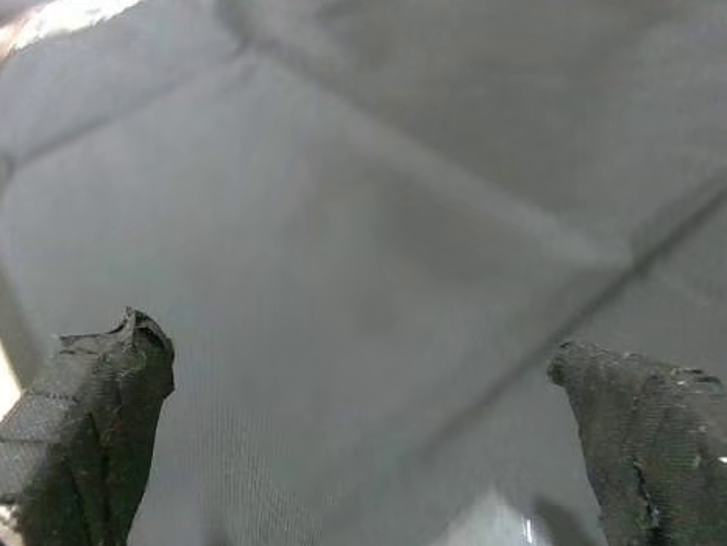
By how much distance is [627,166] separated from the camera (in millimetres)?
257

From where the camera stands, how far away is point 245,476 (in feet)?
0.622

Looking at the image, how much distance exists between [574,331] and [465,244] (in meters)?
0.052

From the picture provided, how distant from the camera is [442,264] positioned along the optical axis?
0.234 metres

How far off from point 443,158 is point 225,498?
6.40 inches

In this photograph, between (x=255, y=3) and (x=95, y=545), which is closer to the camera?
(x=95, y=545)

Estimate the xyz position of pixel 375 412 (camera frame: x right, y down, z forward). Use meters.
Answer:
(0.003, 0.044, 0.198)

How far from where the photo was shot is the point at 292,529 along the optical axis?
178 mm

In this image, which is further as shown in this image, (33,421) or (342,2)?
(342,2)

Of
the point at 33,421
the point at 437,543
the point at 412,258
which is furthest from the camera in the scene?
the point at 412,258

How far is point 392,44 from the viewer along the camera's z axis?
0.334 m

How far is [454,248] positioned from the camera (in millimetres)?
239

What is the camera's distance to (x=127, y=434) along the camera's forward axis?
0.266 feet

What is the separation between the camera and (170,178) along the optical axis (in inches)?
11.10

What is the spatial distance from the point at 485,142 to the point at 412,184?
0.129 ft

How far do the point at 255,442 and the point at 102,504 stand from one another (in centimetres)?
12.6

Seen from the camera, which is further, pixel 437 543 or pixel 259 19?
pixel 259 19

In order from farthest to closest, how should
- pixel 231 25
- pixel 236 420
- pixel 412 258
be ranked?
1. pixel 231 25
2. pixel 412 258
3. pixel 236 420

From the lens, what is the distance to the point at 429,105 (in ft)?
0.976

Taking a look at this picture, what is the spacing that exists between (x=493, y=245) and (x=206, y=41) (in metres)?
0.217

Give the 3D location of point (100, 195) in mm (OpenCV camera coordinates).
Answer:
(-119, -35, 280)

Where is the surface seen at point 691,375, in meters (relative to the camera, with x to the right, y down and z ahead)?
(0.042, 0.013, 0.084)
